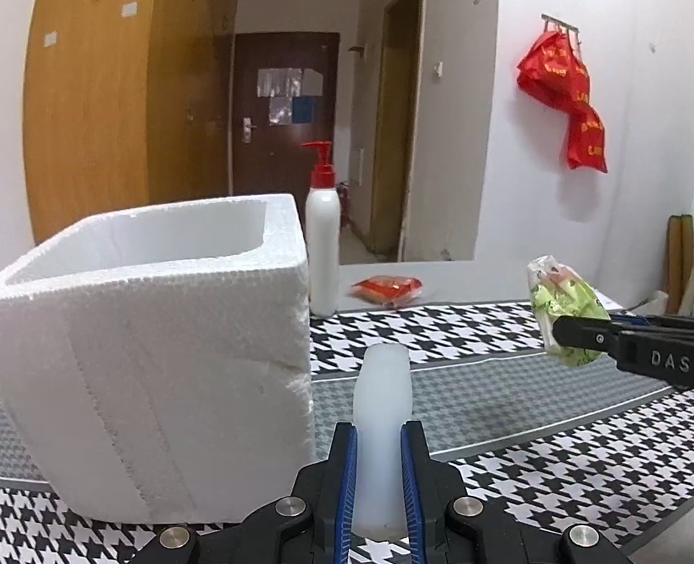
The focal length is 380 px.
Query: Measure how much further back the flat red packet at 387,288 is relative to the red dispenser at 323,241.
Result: 65 mm
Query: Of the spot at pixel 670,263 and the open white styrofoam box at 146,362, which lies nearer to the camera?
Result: the open white styrofoam box at 146,362
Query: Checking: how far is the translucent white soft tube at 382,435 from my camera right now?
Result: 123 mm
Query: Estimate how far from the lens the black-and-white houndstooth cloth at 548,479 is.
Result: 221 mm
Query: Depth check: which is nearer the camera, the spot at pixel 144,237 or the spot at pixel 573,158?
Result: the spot at pixel 144,237
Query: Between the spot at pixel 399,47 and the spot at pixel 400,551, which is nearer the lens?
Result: the spot at pixel 400,551
